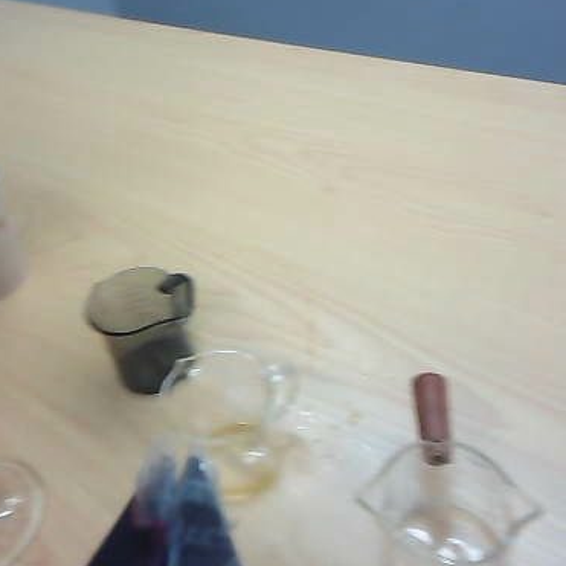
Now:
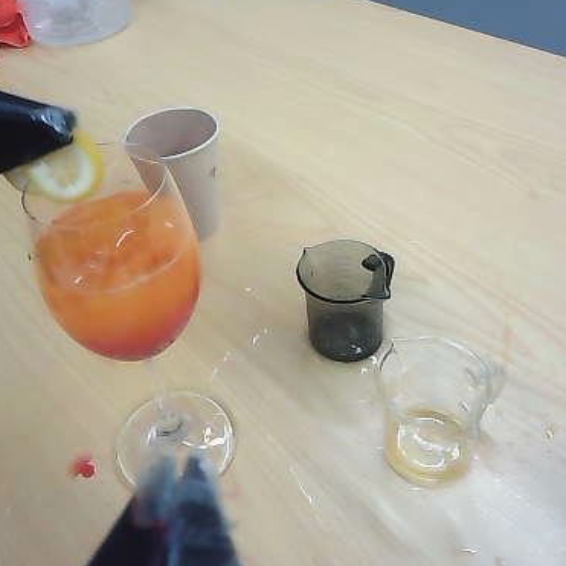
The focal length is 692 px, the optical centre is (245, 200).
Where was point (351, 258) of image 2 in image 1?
[146, 286]
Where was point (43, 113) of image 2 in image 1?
moved
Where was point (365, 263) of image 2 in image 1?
[160, 287]
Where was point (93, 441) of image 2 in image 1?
out of view
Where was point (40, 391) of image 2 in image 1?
out of view
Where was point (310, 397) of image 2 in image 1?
[121, 438]
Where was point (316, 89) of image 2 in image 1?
[123, 121]
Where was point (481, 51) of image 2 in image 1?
[278, 60]
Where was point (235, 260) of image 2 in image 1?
[42, 310]
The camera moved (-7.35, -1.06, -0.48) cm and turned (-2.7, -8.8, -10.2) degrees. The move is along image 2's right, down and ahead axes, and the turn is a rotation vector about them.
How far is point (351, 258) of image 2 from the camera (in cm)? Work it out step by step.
Same point in image 1: (146, 286)
Lens distortion: small
Without the rotation = (146, 286) rotated by (2.7, 8.8, 10.2) degrees = (242, 243)
Disparity in x = 242 - 351 = -109 px
Pixels from centre = 242 - 245 = -3 px
Depth = (focal length * move right - pixels from centre * move ahead) / disparity = (692 * (-7.35) - (-3) * (-0.48)) / (-109) = (-5086.2 - 1.44) / (-109) = -5087.64 / (-109) = 46.7 cm
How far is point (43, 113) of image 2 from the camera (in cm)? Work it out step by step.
Same point in image 1: it moved, so can't triangulate
Depth by eye ~ 30.3 cm
